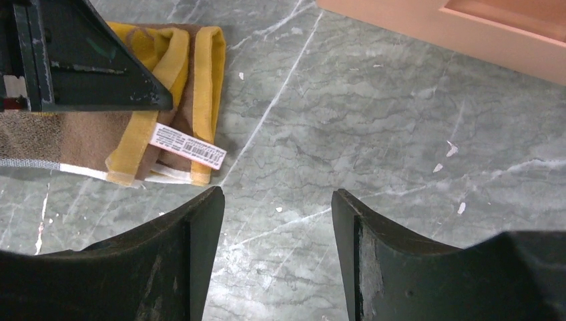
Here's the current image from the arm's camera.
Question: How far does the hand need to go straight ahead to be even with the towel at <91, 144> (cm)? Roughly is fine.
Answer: Around 7cm forward.

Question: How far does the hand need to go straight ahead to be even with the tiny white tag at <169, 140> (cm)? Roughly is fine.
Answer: Around 6cm forward.

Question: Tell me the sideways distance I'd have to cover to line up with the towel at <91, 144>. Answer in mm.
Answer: It's 152mm to the left.

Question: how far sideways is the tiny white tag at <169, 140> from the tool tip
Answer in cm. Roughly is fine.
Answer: Best guess: 8cm to the left.

